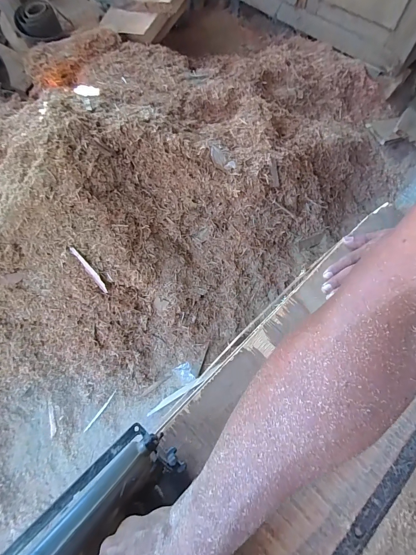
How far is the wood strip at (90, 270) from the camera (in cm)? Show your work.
Endpoints: (70, 246), (107, 293)
Physical size ≈ 15.6 cm
Apparent size = √((107 − 70)² + (293 − 246)²) = 60 px
Focal length ≈ 280 px
Distance = focal length × physical size ÷ apparent size = 280 × 15.6 ÷ 60 = 72.8 cm
